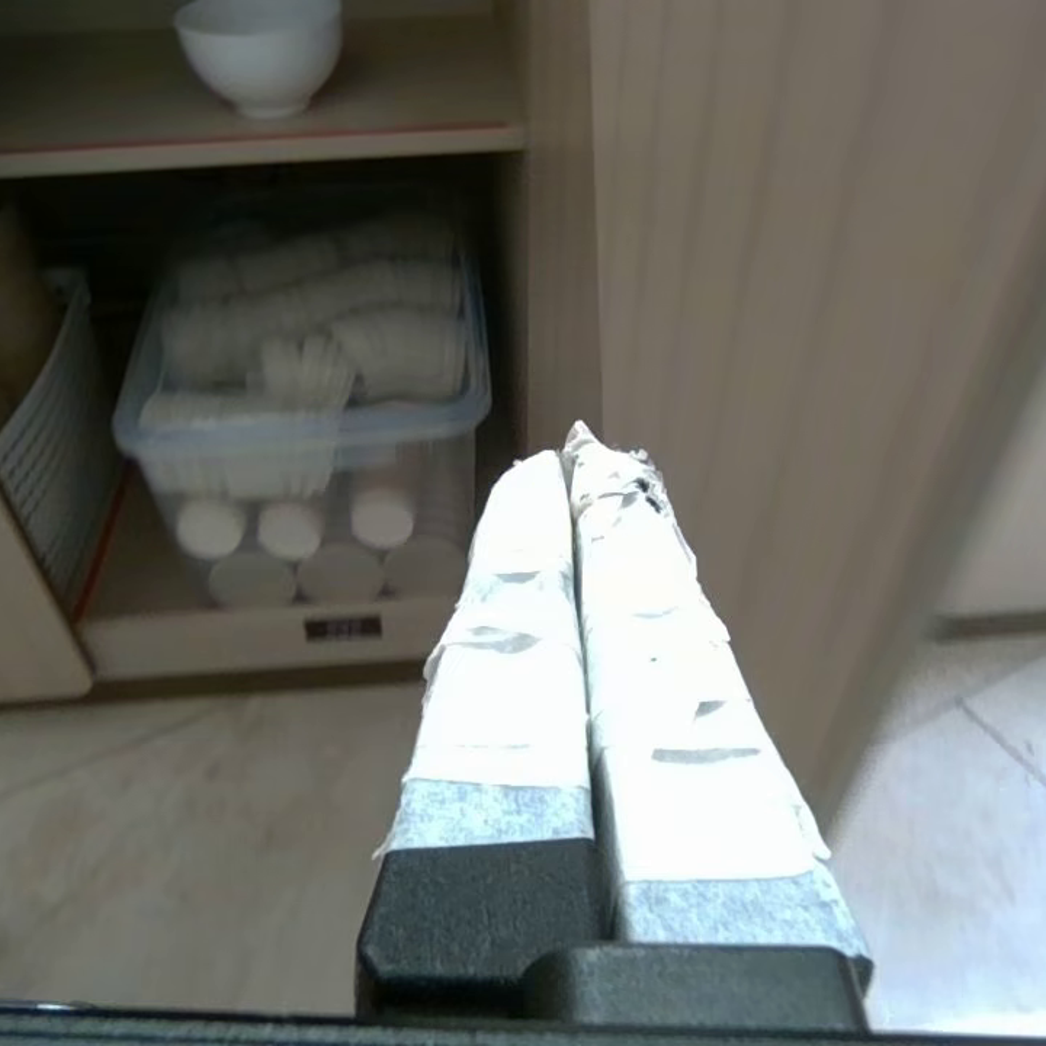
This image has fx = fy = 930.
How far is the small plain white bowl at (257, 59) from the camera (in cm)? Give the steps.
Physical size ≈ 10.1 cm
Edge pixels: (188, 59), (337, 59)
Size in the image = 337 - 188 = 149 px
Distance = focal length * physical size / size in the image = 930 * 10.1 / 149 = 63.0 cm
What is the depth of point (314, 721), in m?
0.886
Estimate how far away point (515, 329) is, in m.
0.783
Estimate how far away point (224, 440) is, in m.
0.730
